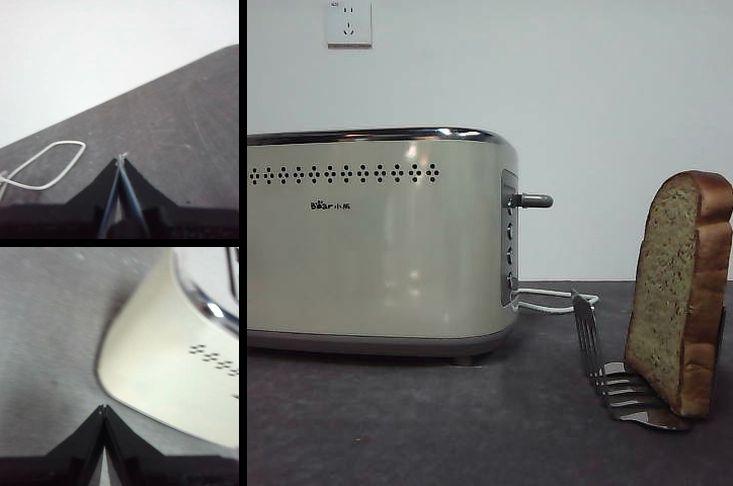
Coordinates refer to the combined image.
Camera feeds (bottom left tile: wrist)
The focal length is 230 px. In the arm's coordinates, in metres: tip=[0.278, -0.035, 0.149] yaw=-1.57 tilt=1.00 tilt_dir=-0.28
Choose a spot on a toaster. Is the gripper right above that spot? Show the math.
Toaster: pixel (174, 372)
Spot straight below the gripper: (52, 459)
Error right in the picture: about 0.079 m
Error up in the picture: about 0.059 m
Picture right, in the arm's axes = (cos(yaw), sin(yaw)) = (cos(-1.57), sin(-1.57)) = (0.001, -1.000)
Picture up, in the arm's axes = (-sin(yaw), cos(yaw)) = (1.000, 0.001)
Move = error right * picture right + error up * picture up = 0.079 * (0.001, -1.000) + 0.059 * (1.000, 0.001) = (0.059, -0.079) m
New position = tip + move = (0.278, -0.035) + (0.059, -0.079) = (0.337, -0.114) m
Distance to move = sqrt(0.059^2 + (-0.079)^2) = 0.099 m
Lined up (within 0.02 m)? 0.099 >= 0.02, so no
